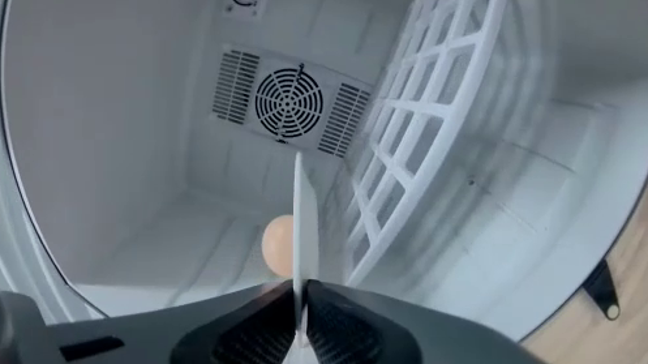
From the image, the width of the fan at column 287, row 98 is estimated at 8.0 centimetres.
